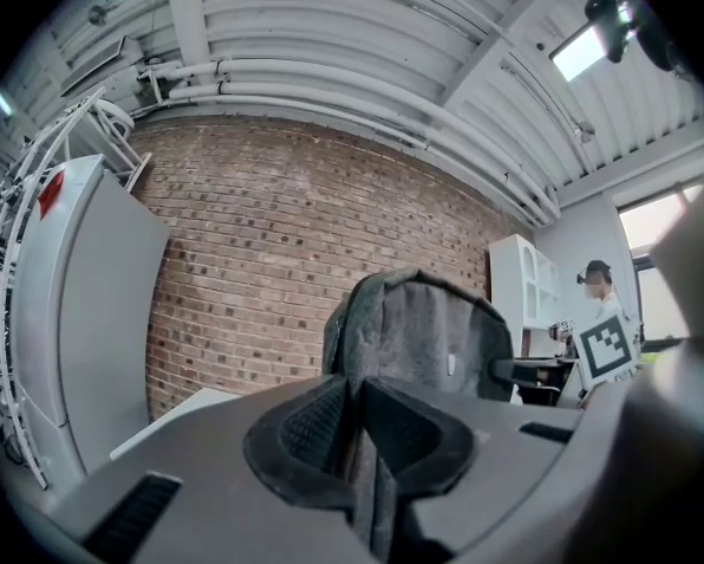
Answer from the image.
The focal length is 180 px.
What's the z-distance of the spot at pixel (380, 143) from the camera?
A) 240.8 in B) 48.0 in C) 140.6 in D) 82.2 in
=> B
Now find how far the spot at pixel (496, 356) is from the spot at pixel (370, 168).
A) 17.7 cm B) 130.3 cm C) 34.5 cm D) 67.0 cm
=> B
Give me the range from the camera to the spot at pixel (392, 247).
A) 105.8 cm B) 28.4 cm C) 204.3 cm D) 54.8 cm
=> A
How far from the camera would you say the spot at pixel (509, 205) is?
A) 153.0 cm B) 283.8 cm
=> A
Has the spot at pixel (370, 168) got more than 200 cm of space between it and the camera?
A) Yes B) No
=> B
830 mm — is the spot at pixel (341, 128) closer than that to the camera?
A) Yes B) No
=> B
